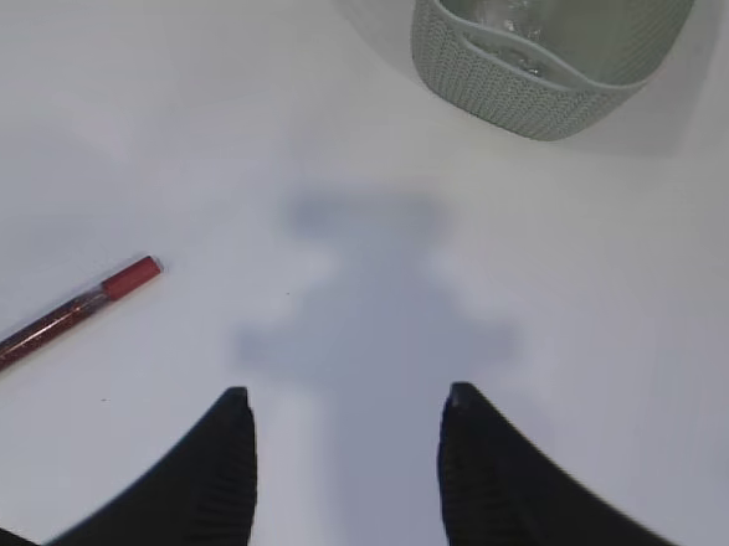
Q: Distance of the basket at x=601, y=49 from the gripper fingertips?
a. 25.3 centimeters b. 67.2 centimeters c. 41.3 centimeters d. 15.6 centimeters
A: c
